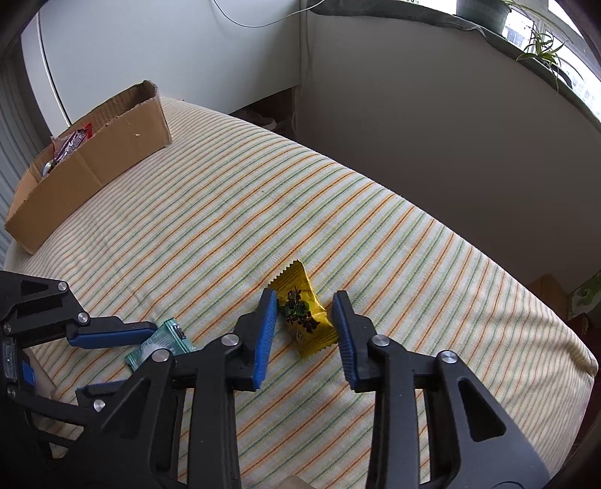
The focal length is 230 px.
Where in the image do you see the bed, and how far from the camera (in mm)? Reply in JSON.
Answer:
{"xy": [376, 233], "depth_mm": 148}

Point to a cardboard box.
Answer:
(94, 166)

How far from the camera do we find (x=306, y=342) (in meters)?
0.109

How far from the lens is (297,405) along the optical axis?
3.71 inches

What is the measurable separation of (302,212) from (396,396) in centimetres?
12.8

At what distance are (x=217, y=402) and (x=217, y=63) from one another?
0.585 meters

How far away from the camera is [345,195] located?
16.6 centimetres

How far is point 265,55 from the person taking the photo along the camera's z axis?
0.463 m

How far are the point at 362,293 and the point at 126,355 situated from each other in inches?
6.07

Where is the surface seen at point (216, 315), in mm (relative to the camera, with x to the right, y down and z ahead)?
(-49, 44, 120)

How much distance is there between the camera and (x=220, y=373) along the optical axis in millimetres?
59

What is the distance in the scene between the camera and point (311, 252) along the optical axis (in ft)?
0.466

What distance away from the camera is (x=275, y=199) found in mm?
166

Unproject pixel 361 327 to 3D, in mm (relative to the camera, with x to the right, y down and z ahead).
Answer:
(24, 35, 86)

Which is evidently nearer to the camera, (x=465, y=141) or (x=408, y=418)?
(x=408, y=418)

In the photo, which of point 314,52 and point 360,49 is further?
point 314,52

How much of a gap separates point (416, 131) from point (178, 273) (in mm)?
570

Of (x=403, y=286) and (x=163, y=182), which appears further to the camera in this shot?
(x=163, y=182)

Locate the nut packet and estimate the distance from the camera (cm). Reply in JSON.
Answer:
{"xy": [303, 314], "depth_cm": 11.2}

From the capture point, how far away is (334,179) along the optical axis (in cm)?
17.7
